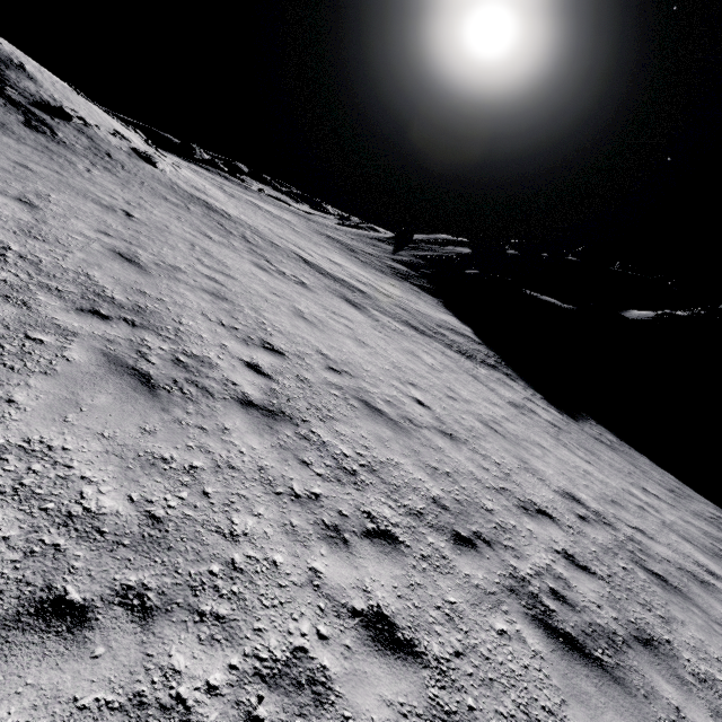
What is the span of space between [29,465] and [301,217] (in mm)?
55040

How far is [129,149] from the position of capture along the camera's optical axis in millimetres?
18781

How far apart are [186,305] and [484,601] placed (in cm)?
659

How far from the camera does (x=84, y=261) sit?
6.30 m

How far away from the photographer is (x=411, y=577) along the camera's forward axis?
3719 millimetres

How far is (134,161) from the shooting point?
58.0 ft

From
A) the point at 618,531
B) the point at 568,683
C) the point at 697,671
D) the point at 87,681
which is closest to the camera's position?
the point at 87,681

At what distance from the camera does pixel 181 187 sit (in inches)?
756

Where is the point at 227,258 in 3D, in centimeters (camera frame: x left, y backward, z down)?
(424, -1145, -324)

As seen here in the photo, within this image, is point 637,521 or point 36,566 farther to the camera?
point 637,521

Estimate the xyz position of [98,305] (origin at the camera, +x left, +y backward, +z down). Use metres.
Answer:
(3.85, -5.29, -0.82)

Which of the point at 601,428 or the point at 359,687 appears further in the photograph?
the point at 601,428

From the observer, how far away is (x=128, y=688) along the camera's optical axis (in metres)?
1.98

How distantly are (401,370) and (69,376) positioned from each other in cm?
760

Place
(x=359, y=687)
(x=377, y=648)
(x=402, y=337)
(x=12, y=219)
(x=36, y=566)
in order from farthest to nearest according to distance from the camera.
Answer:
(x=402, y=337)
(x=12, y=219)
(x=377, y=648)
(x=359, y=687)
(x=36, y=566)

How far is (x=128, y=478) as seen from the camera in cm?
309

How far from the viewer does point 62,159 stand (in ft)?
39.0

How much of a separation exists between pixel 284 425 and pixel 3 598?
122 inches

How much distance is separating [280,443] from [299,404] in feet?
3.83

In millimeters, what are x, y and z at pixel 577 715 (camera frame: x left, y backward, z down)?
(-1946, -3252, 3196)

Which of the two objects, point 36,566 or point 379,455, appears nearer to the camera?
point 36,566

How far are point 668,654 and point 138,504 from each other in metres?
6.66

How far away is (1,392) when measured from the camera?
322 cm
